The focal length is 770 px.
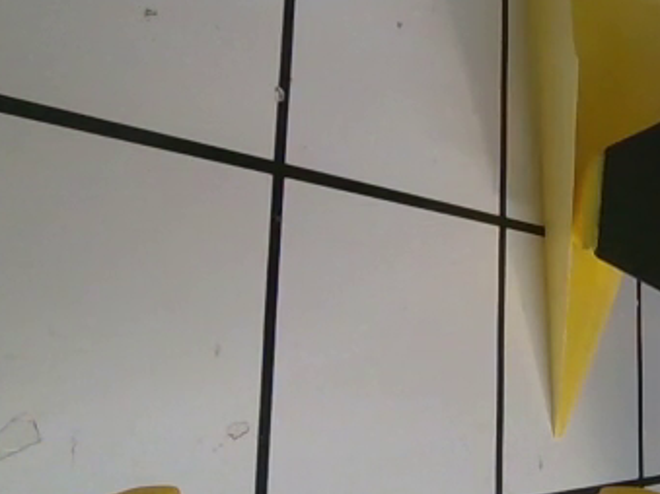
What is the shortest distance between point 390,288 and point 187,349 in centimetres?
7.2

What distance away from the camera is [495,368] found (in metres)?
0.267

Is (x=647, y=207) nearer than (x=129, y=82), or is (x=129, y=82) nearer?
(x=129, y=82)

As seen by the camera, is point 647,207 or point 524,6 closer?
point 647,207

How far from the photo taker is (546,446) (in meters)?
0.283

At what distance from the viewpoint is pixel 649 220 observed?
23.1cm

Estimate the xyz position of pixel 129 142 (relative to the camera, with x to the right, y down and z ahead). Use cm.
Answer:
(-4.7, -2.5, 18.6)

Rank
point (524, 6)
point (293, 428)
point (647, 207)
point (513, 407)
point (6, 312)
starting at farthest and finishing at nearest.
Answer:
1. point (524, 6)
2. point (513, 407)
3. point (647, 207)
4. point (293, 428)
5. point (6, 312)

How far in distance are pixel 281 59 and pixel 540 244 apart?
13.0cm

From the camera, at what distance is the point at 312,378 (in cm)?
21.5

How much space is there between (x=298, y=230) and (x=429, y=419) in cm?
7.7

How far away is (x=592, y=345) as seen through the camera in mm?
294

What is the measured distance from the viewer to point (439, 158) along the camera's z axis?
25.6 cm

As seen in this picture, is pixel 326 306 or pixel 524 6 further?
pixel 524 6

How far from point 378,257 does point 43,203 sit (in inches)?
3.98

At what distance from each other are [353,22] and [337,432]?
0.403 ft

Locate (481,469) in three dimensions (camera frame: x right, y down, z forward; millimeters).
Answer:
(52, 75, 258)

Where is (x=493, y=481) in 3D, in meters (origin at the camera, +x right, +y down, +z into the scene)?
(0.057, 0.081, 0.262)

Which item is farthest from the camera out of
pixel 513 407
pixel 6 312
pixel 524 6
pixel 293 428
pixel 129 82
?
pixel 524 6

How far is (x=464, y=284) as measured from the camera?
10.22 inches

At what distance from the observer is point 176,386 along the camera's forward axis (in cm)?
18.9

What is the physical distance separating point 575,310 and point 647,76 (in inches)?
3.67

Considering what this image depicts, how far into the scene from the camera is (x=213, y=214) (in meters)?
0.199
